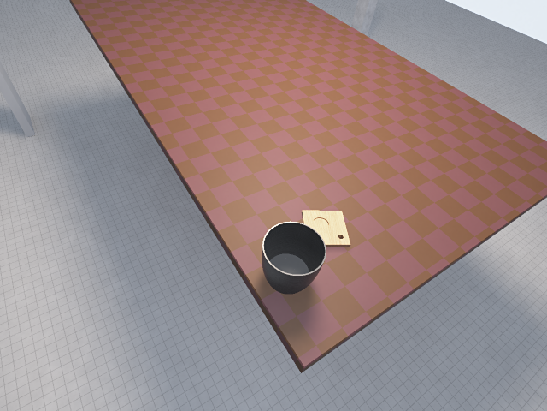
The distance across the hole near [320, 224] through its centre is 3.5cm.
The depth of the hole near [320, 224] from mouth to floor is 0.3cm.
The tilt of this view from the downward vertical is 41 deg.
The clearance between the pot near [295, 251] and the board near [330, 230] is 3.2cm.
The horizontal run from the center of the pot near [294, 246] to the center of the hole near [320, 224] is 14.0cm.
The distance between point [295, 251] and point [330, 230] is 10.0cm.
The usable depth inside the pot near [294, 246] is 8.5cm.
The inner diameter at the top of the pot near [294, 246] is 10.2cm.
